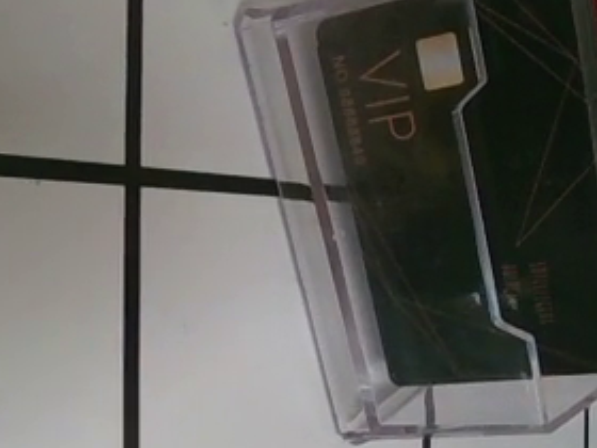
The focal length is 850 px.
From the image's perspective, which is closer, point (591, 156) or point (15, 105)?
point (15, 105)

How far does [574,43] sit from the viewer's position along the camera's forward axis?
0.581 ft

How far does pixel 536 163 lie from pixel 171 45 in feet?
0.27

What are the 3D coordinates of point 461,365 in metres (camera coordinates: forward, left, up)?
(0.202, -0.038, -0.034)

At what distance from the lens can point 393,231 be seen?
19.8 cm

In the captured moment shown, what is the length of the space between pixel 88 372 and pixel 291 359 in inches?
2.17

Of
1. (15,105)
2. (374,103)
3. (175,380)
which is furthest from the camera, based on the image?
(374,103)

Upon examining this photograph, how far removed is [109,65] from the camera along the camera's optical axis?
0.524 ft

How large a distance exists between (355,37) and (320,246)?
0.05m

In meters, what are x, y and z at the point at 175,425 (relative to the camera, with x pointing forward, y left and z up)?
(0.169, 0.025, -0.041)

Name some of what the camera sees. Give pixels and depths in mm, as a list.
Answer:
- credit cards (504,167): 186 mm

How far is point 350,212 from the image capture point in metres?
0.21

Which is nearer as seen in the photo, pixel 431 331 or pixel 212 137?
pixel 212 137

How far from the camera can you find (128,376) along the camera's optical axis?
0.16 metres

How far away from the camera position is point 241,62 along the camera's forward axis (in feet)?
0.61

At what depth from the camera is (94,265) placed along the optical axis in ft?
0.51

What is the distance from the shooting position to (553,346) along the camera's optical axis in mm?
193

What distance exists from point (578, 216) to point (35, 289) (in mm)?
114
